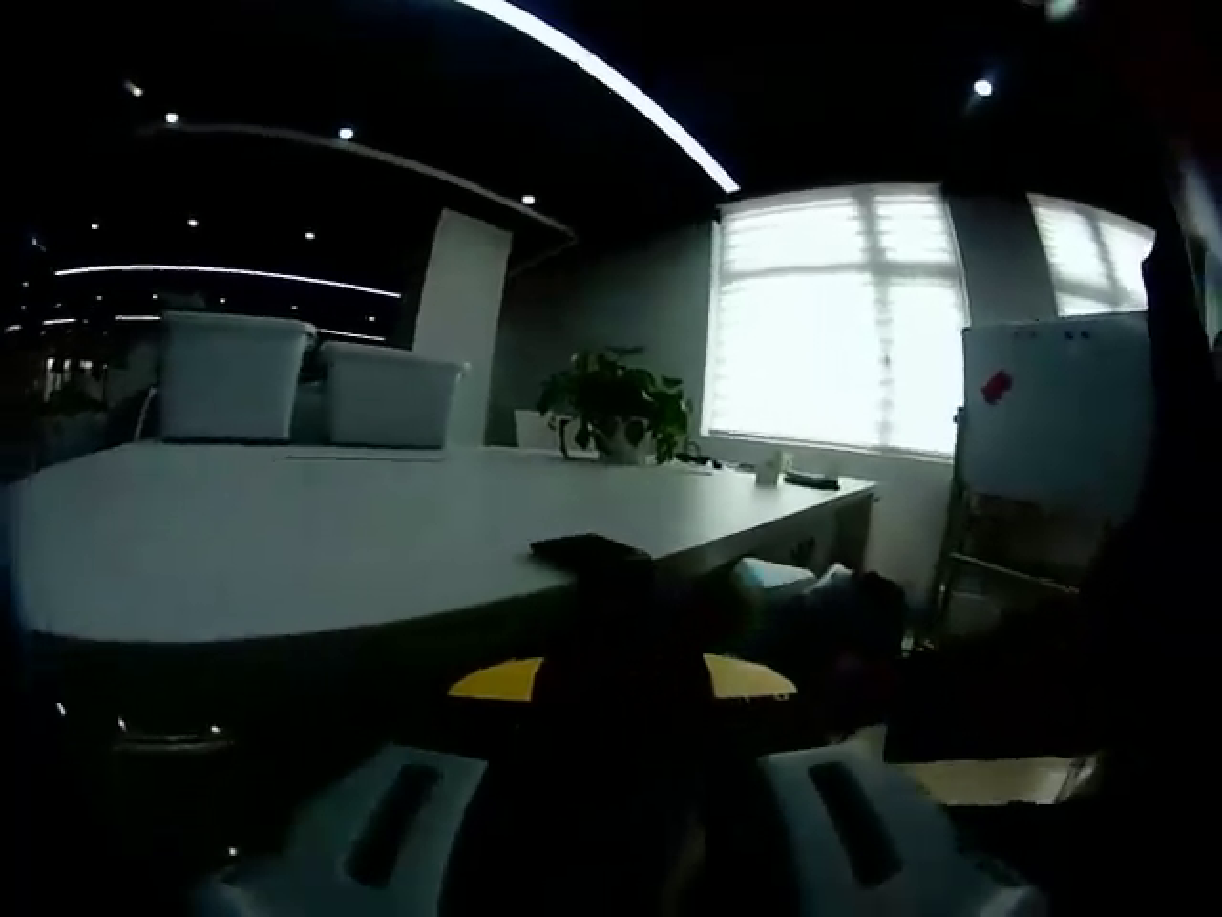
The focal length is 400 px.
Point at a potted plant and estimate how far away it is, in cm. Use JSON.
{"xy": [625, 409], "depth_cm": 106.0}
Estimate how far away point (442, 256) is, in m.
2.890
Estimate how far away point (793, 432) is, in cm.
243.5
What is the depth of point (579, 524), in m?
0.311
